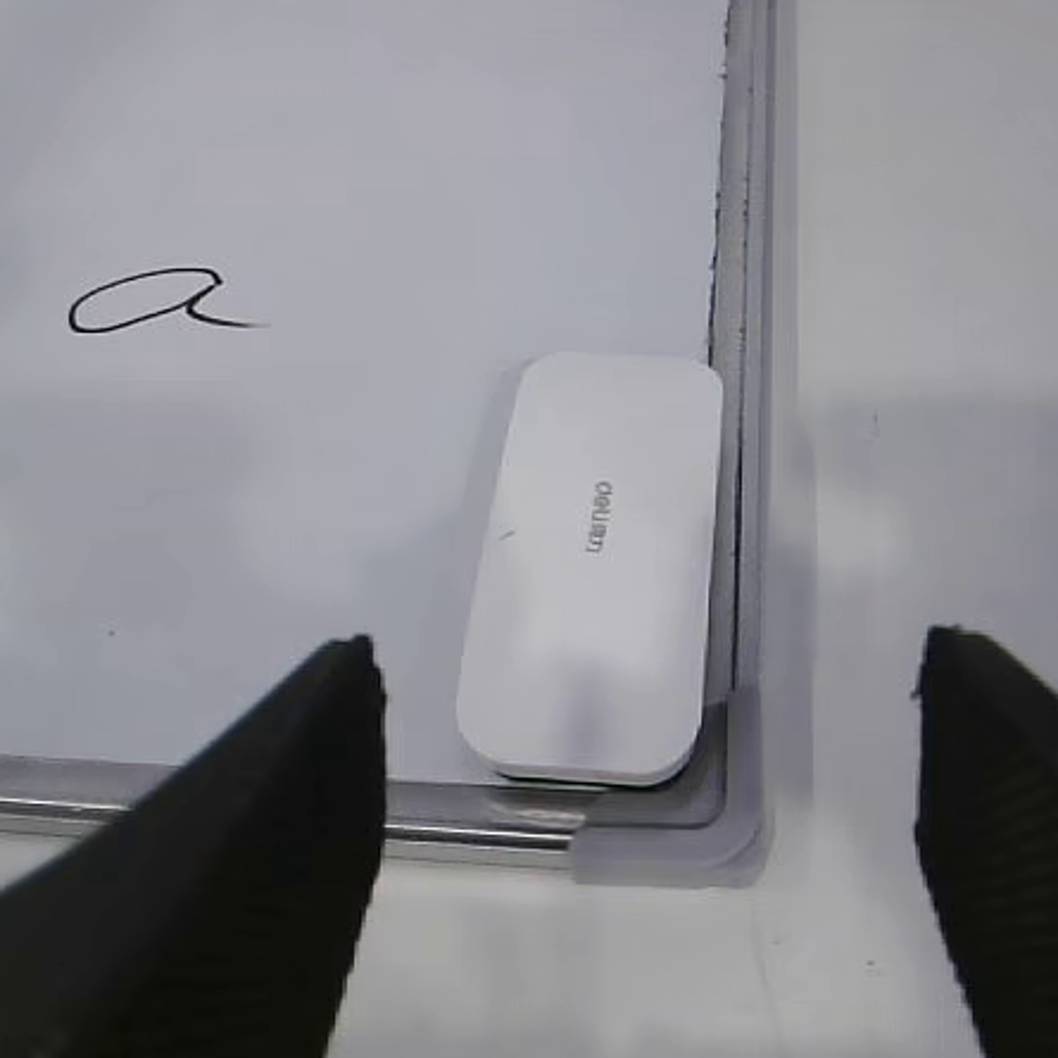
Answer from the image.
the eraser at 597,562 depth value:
310 mm.
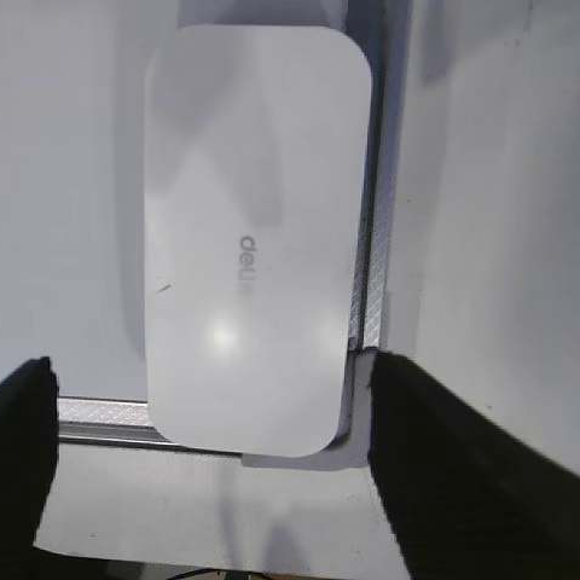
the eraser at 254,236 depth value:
170 mm.
